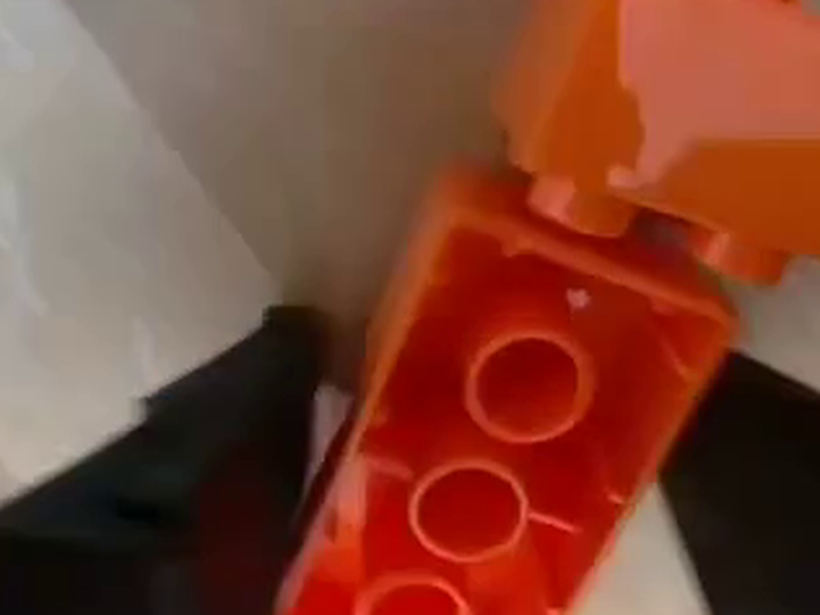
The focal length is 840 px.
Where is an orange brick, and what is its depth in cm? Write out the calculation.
Location: (515, 424)
Endpoints: (350, 404), (619, 528)
Apparent size = sqrt((619 - 350)^2 + (528 - 404)^2) = 296 px
Real size ≈ 2.5 cm
Distance = focal length * real size / apparent size = 840 * 2.5 / 296 = 7.1 cm
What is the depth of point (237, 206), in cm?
8.6
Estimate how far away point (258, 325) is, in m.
0.091
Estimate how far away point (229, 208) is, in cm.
8.6
